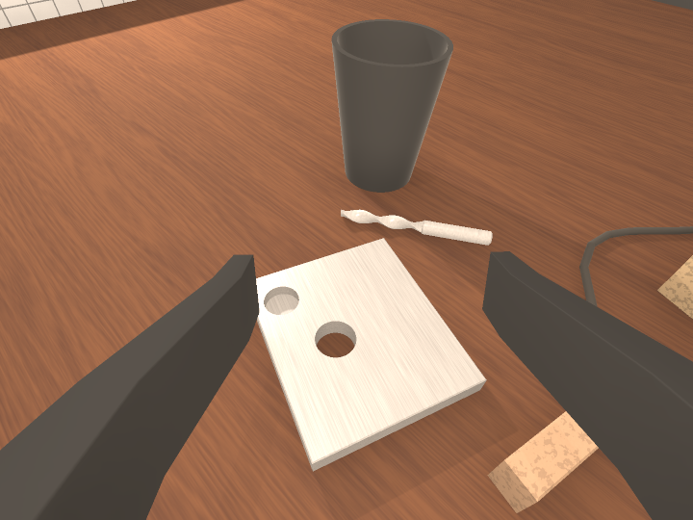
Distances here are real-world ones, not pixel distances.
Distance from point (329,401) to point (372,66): 16 centimeters
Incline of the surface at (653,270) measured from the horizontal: 0°
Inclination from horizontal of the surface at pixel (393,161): 83°
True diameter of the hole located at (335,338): 2 centimeters
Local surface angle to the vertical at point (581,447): 90°
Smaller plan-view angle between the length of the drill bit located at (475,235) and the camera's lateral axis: 12°
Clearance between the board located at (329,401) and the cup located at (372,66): 5 centimeters
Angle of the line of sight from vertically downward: 42°
